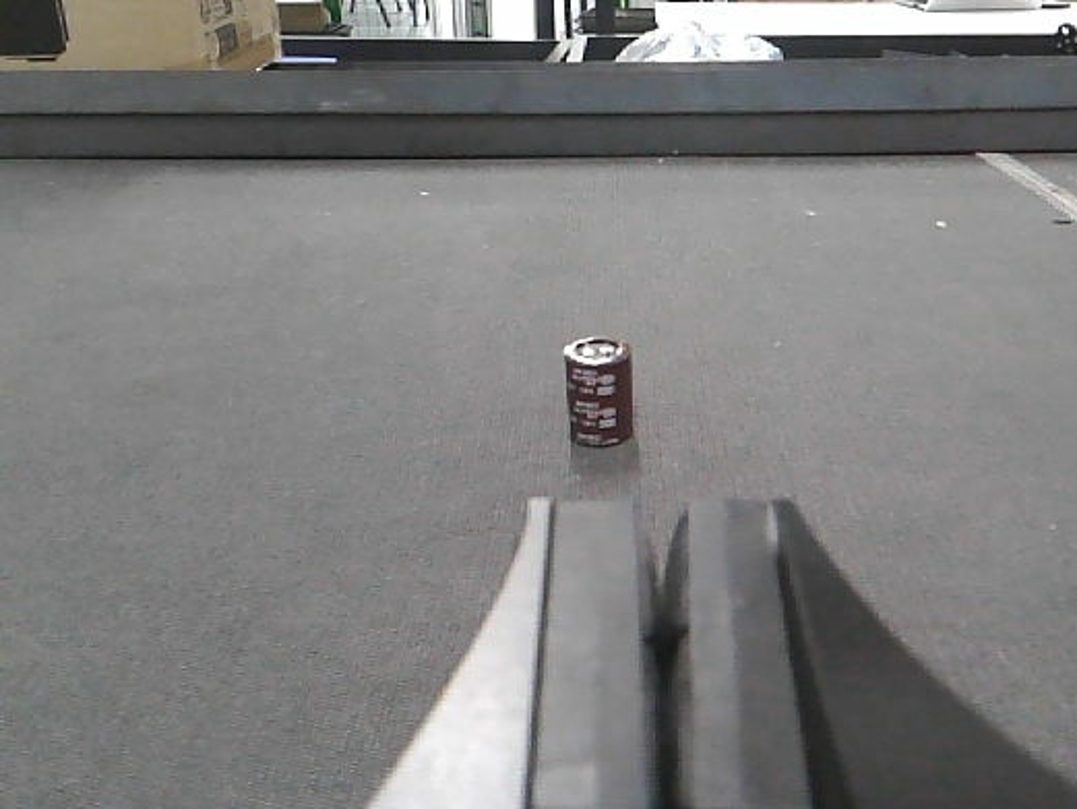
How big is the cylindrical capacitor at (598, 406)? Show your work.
Physical size ~ 4.9 cm
Edge pixels: (598, 338), (598, 445)
Size in pixels = 445 - 338 = 107 px
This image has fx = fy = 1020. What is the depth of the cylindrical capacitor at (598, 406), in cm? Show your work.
Depth = focal length * physical size / size in pixels = 1020 * 4.9 / 107 = 46.7 cm
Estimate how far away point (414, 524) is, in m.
0.392
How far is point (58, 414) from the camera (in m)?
0.474
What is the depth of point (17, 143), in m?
0.896
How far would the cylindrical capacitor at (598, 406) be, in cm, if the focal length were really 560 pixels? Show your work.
Depth = focal length * physical size / size in pixels = 560 * 4.9 / 107 = 25.6 cm
